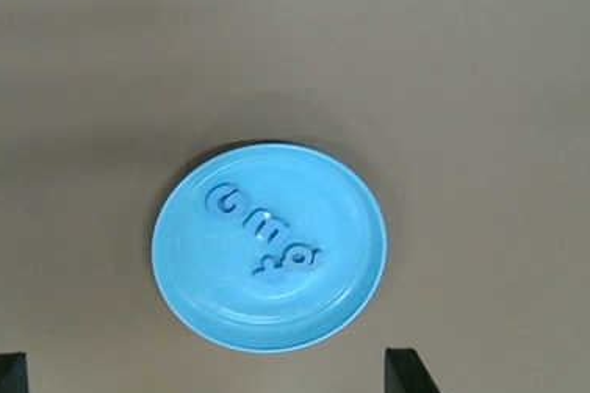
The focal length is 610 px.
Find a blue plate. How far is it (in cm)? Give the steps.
Position in the image: (268, 240)
Edge pixels: (152, 247), (385, 247)
Apparent span = 385 - 152 = 233 px
True span ≈ 19.6 cm
Distance = focal length · true span / apparent span = 610 · 19.6 / 233 = 51.3 cm
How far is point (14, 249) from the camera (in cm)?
52.6
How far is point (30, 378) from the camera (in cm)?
56.9
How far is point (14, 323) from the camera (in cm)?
55.0
